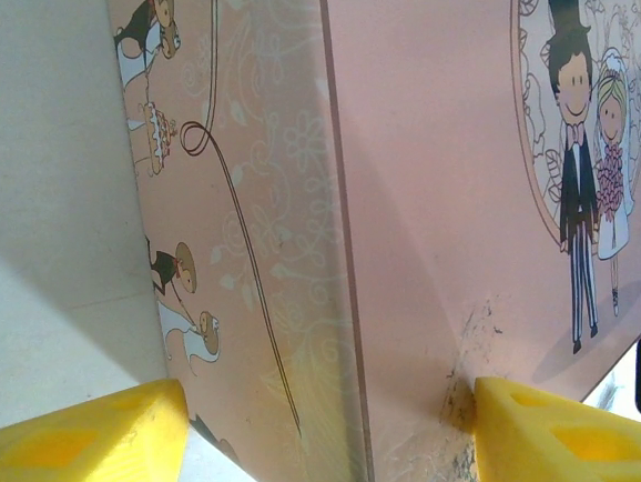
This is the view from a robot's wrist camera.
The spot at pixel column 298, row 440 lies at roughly 82 mm from the camera.
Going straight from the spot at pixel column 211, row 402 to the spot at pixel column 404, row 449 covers 55 mm.
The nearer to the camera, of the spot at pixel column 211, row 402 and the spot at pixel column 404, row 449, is the spot at pixel column 404, row 449.
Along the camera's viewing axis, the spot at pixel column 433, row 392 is 83 mm out.
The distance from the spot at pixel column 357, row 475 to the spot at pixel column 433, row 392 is 21 mm.
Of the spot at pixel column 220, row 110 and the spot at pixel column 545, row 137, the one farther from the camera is the spot at pixel column 545, row 137.
